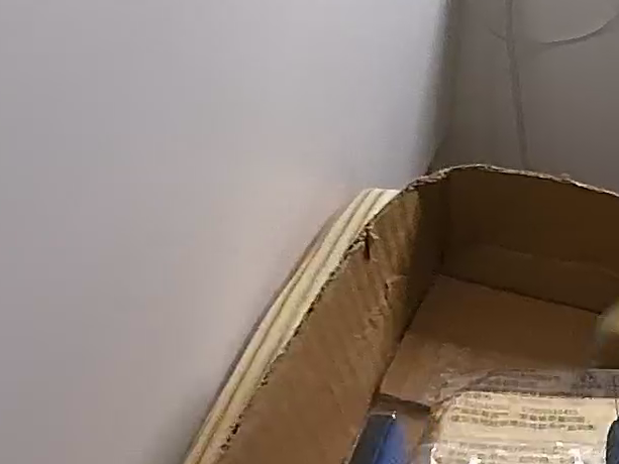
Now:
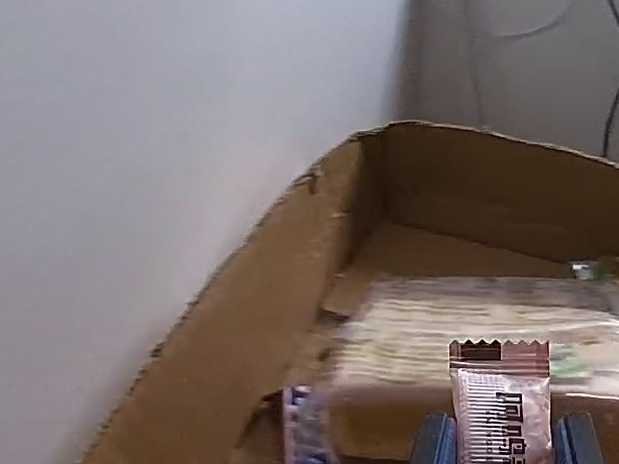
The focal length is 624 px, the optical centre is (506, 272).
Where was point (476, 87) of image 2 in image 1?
[517, 96]
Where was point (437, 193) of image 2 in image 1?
[504, 246]
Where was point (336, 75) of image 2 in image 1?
[375, 91]
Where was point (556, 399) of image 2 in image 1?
out of view
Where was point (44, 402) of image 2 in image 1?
out of view
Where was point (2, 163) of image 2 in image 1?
out of view
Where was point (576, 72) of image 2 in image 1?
out of view
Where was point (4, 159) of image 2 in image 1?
out of view
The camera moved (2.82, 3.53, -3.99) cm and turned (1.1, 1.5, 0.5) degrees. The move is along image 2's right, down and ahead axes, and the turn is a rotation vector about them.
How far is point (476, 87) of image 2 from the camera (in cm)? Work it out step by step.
Match in image 1: (517, 96)
Lens distortion: too large to triangulate
Estimated depth: about 68.5 cm
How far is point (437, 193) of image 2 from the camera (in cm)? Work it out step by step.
Match in image 1: (504, 246)
Lens distortion: small
Without the rotation = (504, 246) rotated by (-1.1, -1.5, -0.5) degrees = (487, 258)
Parallax in y = 258 - 193 = 65 px
Pixels from centre = 258 - 272 = -14 px
Depth = (focal length * move down - pixels from centre * move ahead) / parallax = (624 * 3.53 - (-14) * (-3.99)) / 65 = (2202.72 - 55.86) / 65 = 2146.86 / 65 = 33.0 cm
